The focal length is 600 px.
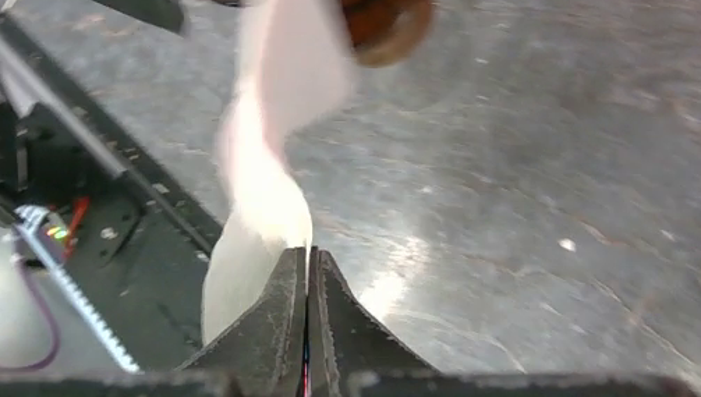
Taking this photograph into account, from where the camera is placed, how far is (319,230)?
1.487 feet

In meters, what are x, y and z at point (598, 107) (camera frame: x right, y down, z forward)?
(0.154, -0.057, 0.384)

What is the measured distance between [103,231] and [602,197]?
1.360ft

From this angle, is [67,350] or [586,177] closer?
[586,177]

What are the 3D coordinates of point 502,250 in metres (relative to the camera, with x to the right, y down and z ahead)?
(0.098, 0.033, 0.397)

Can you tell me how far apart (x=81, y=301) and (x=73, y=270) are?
0.031m

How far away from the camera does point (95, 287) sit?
1.765 ft

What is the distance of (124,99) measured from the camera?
0.560m

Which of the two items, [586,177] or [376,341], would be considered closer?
[376,341]

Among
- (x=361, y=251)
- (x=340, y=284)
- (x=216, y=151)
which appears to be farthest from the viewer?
(x=216, y=151)

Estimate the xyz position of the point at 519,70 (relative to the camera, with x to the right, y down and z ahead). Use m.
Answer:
(0.112, -0.086, 0.408)

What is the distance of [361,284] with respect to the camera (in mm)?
434

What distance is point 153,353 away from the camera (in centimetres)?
49.9

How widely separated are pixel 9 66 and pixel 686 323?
2.222 feet

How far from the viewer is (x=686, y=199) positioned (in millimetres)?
358

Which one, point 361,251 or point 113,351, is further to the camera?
point 113,351

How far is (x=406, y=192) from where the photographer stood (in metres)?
0.429

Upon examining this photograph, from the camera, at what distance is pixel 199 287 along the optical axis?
0.491 m

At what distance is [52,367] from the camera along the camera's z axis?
55.1 cm

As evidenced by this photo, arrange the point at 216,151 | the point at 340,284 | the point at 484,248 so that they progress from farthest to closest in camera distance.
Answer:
1. the point at 216,151
2. the point at 484,248
3. the point at 340,284

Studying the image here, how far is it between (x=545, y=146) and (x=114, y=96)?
0.398 meters

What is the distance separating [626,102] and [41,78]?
1.828 feet

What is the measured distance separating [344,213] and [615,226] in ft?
0.593
